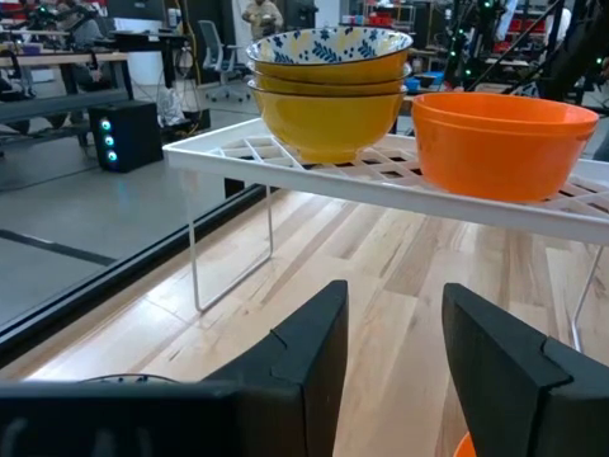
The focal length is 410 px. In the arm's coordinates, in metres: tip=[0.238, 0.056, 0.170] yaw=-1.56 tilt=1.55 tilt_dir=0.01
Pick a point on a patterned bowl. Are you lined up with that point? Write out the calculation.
Patterned bowl: at (310, 65)
Spot straight below the gripper: below the picture
Gap right in the picture ~ -0.050 m
Gap up in the picture ~ 0.185 m
Picture right, in the arm's axes = (cos(yaw), sin(yaw)) = (cos(-1.56), sin(-1.56)) = (0.011, -1.000)
Picture up, in the arm's axes = (-sin(yaw), cos(yaw)) = (1.000, 0.011)
Move = gap right * picture right + gap up * picture up = -0.050 * (0.011, -1.000) + 0.185 * (1.000, 0.011) = (0.184, 0.052) m
New position = tip + move = (0.238, 0.056) + (0.184, 0.052) = (0.422, 0.108) m
Distance to move = sqrt(0.184**2 + 0.052**2) = 0.191 m
Lined up (within 0.02 m)? 0.191 >= 0.02, so no
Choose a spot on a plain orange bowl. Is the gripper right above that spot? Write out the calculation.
Plain orange bowl: at (482, 163)
Spot straight below the gripper: below the picture
Gap right in the picture ~ 0.057 m
Gap up in the picture ~ 0.145 m
Picture right, in the arm's axes = (cos(yaw), sin(yaw)) = (cos(-1.56), sin(-1.56)) = (0.011, -1.000)
Picture up, in the arm's axes = (-sin(yaw), cos(yaw)) = (1.000, 0.011)
Move = gap right * picture right + gap up * picture up = 0.057 * (0.011, -1.000) + 0.145 * (1.000, 0.011) = (0.146, -0.055) m
New position = tip + move = (0.238, 0.056) + (0.146, -0.055) = (0.384, 0.001) m
Distance to move = sqrt(0.146**2 + (-0.055)**2) = 0.156 m
Lined up (within 0.02 m)? 0.156 >= 0.02, so no
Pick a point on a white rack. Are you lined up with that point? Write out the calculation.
White rack: at (581, 217)
Spot straight below the gripper: below the picture
Gap right in the picture ~ 0.107 m
Gap up in the picture ~ 0.116 m
Picture right, in the arm's axes = (cos(yaw), sin(yaw)) = (cos(-1.56), sin(-1.56)) = (0.011, -1.000)
Picture up, in the arm's axes = (-sin(yaw), cos(yaw)) = (1.000, 0.011)
Move = gap right * picture right + gap up * picture up = 0.107 * (0.011, -1.000) + 0.116 * (1.000, 0.011) = (0.117, -0.106) m
New position = tip + move = (0.238, 0.056) + (0.117, -0.106) = (0.355, -0.050) m
Distance to move = sqrt(0.117**2 + (-0.106)**2) = 0.158 m
Lined up (within 0.02 m)? 0.158 >= 0.02, so no
